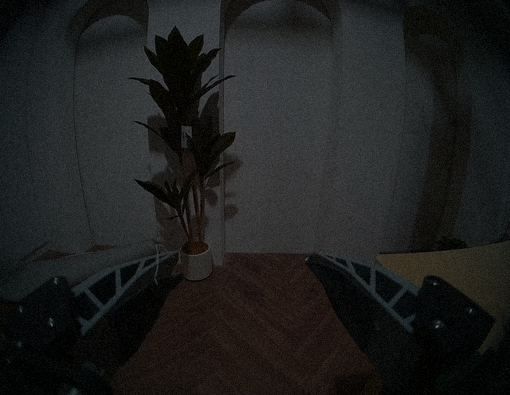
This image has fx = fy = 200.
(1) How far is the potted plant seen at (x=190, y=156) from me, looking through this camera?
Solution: Its depth is about 3.9 feet.
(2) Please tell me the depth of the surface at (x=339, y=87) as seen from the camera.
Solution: Roughly 4.2 feet.
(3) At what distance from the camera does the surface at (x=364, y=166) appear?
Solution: Estimated at 4.5 feet.
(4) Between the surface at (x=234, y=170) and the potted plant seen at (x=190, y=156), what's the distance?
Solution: approx 1.4 feet
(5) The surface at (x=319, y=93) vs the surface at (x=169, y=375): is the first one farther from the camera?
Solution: yes
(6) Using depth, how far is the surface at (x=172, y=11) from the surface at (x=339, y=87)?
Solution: Approximately 4.0 feet.
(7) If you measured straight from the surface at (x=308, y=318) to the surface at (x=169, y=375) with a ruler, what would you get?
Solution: It comes to 2.5 feet.
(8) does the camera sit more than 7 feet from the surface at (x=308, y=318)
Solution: no
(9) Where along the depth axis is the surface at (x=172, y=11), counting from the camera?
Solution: That's 3.5 feet.
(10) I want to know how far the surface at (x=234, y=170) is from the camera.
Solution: Around 5.1 feet.
